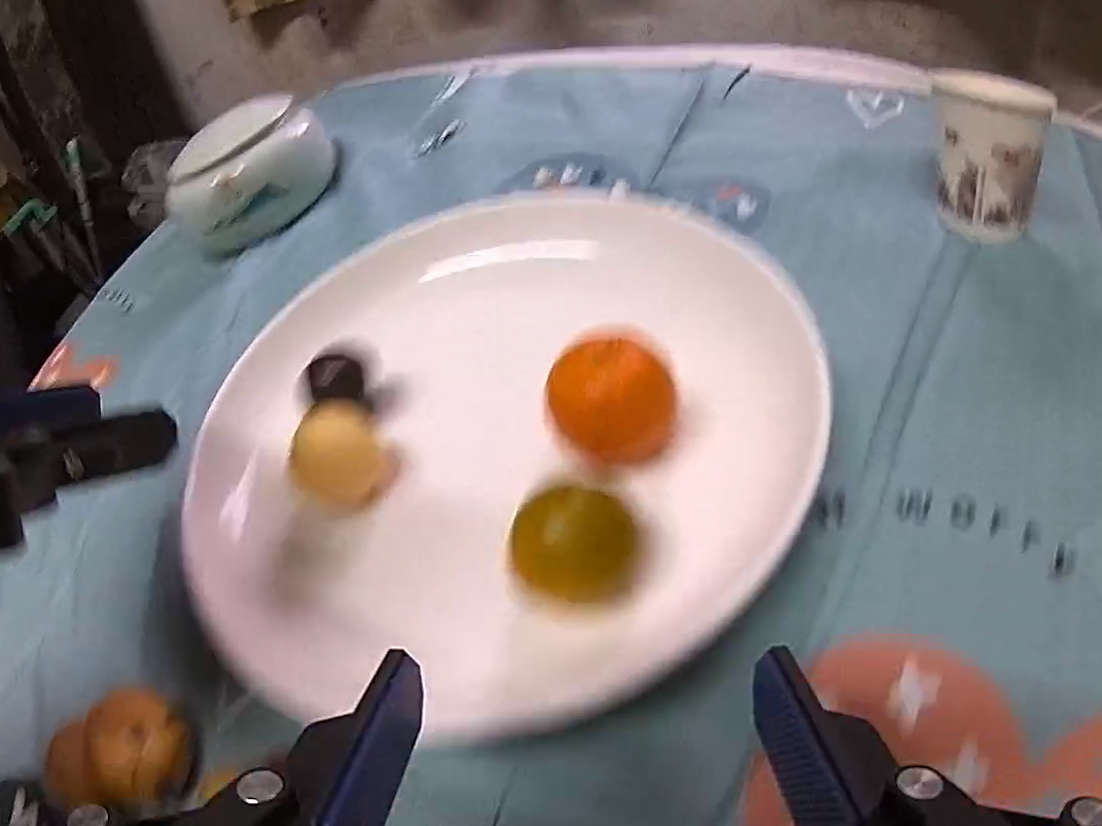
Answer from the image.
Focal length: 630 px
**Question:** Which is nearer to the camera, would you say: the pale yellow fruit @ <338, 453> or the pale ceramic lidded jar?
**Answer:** the pale yellow fruit

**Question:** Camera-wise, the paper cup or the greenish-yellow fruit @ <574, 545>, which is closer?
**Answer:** the greenish-yellow fruit

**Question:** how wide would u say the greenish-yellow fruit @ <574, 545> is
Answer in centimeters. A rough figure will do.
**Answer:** roughly 4 cm

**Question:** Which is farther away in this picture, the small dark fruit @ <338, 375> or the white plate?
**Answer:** the white plate

